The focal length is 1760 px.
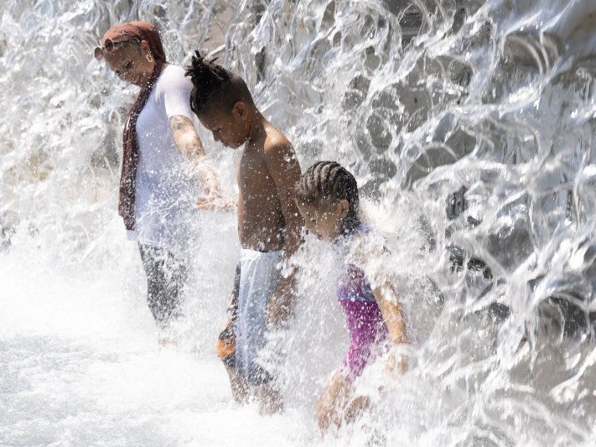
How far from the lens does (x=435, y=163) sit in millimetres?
8905

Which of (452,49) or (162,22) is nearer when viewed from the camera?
(452,49)

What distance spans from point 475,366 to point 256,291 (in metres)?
1.43

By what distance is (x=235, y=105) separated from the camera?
5.68m

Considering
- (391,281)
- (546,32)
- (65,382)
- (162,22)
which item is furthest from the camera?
(162,22)

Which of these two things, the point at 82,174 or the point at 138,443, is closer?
the point at 138,443

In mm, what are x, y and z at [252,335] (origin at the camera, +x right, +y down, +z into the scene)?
(-151, 373, 5895)

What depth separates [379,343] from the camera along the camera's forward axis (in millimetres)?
5136

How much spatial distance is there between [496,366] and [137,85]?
188cm

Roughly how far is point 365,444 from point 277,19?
4696mm

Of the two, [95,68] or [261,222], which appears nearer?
[261,222]

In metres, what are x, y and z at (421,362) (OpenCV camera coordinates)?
(0.37, 0.42, 5.26)

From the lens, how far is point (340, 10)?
28.8ft

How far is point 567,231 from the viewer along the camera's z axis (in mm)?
6233

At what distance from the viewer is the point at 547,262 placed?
20.4 ft

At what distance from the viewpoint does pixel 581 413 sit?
19.6 ft

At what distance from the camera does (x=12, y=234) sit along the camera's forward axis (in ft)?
43.8

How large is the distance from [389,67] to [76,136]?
4.79m

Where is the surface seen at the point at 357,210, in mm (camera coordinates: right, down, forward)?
(178, -38, 5269)

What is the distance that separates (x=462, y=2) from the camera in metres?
7.69

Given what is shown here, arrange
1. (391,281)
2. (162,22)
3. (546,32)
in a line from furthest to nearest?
(162,22) → (546,32) → (391,281)

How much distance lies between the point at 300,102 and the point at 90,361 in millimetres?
2071

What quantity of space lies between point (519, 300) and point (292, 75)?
3.46m
